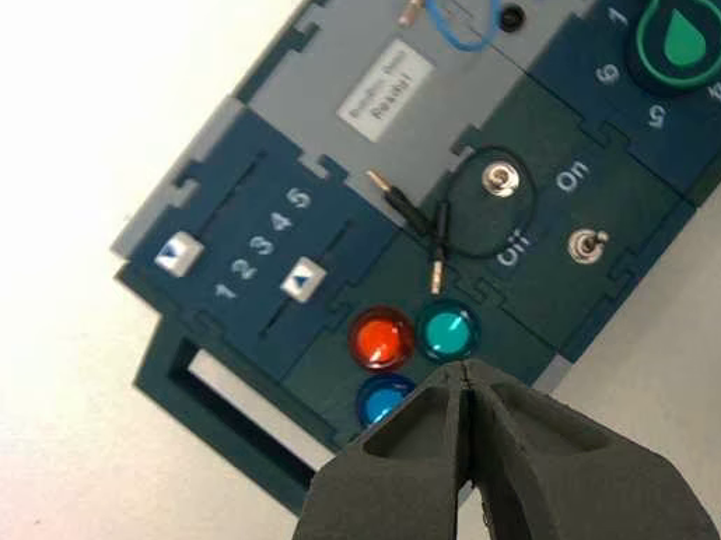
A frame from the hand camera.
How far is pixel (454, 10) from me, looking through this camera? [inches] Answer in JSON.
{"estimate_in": 11.8}

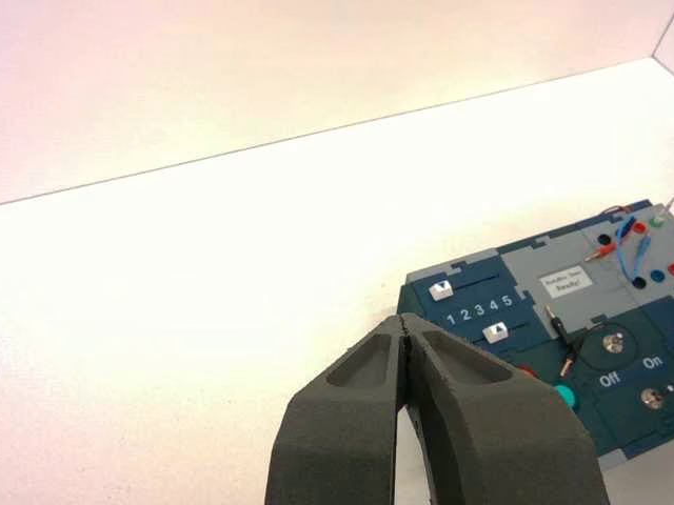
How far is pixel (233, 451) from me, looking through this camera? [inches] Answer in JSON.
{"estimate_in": 17.4}

